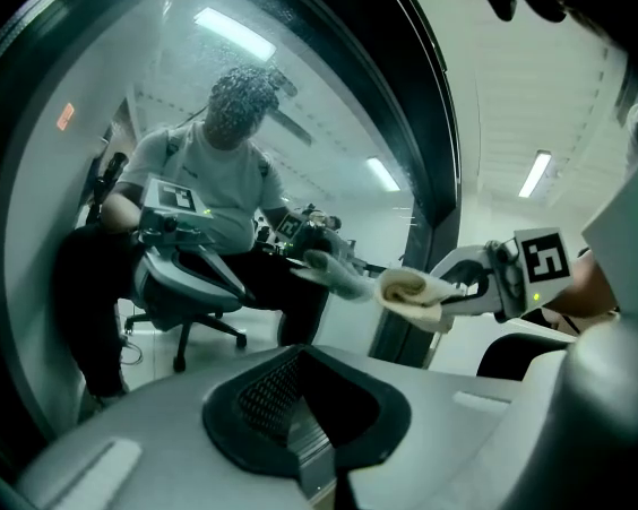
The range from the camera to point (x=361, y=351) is 0.697 m.
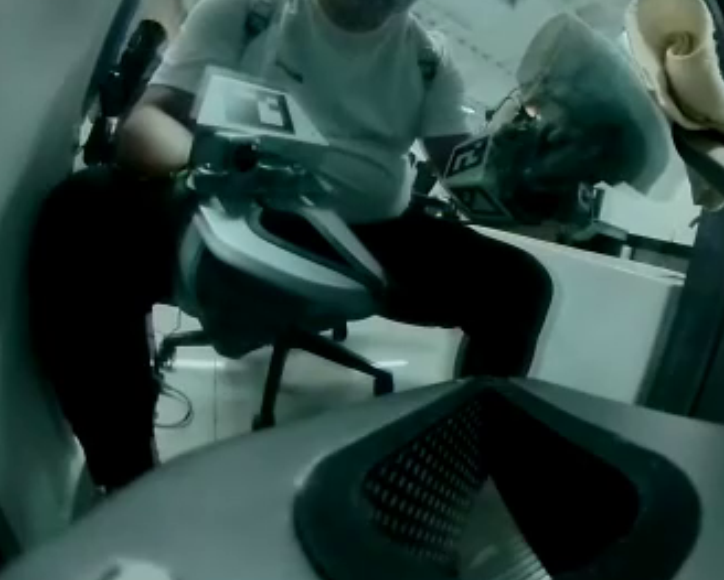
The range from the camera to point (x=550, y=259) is 0.746 m.
